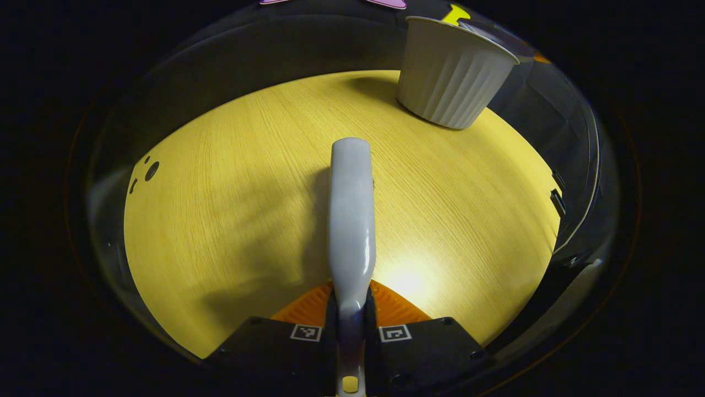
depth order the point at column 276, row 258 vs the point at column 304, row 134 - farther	point at column 304, row 134
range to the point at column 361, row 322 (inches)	3.6
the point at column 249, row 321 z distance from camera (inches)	2.4
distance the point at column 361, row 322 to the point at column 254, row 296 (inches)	4.4
